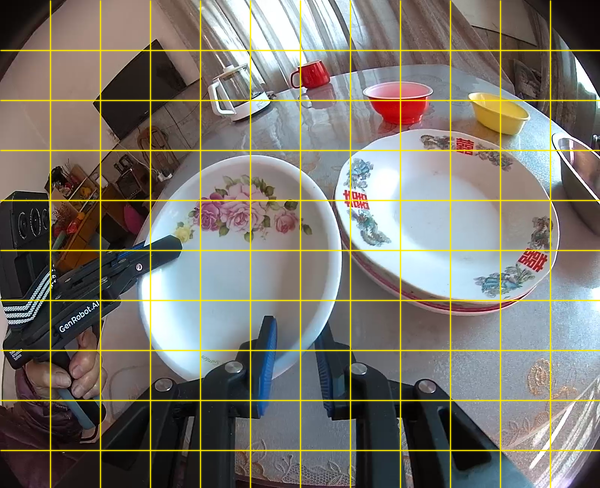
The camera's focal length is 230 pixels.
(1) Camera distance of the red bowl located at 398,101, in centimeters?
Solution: 24.0 cm.
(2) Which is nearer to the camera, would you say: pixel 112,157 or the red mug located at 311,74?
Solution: The red mug located at 311,74.
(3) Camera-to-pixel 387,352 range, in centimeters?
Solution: 13.8 cm.
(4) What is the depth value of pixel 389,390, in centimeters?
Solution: 6.2 cm.
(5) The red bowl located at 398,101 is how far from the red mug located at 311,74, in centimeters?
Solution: 45.1 cm.
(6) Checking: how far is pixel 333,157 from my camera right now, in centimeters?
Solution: 28.3 cm.
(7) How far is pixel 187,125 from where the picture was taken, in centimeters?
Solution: 166.9 cm.
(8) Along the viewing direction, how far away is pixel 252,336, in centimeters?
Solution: 13.5 cm.
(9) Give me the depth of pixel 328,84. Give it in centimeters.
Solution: 53.9 cm.
